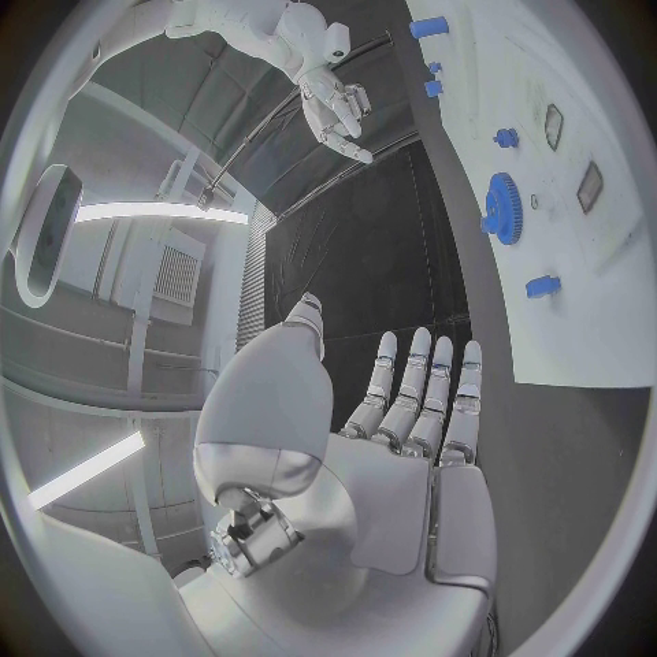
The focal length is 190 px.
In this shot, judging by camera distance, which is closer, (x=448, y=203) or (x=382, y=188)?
(x=448, y=203)

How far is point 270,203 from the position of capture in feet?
4.40

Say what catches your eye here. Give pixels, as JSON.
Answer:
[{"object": "gear", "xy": [501, 207]}]

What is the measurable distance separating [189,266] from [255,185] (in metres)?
1.53

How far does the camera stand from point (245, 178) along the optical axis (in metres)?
1.12

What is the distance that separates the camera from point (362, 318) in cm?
85.4

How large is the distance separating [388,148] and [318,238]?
2.107 feet

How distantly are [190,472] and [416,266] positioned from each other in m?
2.86

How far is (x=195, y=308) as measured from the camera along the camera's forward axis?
2.04 metres

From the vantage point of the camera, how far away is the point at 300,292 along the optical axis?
1145 millimetres

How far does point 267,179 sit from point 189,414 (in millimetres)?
2047

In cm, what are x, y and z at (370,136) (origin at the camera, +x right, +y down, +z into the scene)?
(23.8, -93.0, 87.6)

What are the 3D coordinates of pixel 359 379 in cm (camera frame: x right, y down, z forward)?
(13.2, 18.6, 83.4)

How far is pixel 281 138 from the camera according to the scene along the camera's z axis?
909 millimetres

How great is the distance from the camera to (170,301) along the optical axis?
1863mm

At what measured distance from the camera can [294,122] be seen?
2.719 ft

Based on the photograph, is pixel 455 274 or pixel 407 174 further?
pixel 407 174

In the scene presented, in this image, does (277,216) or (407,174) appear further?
(277,216)
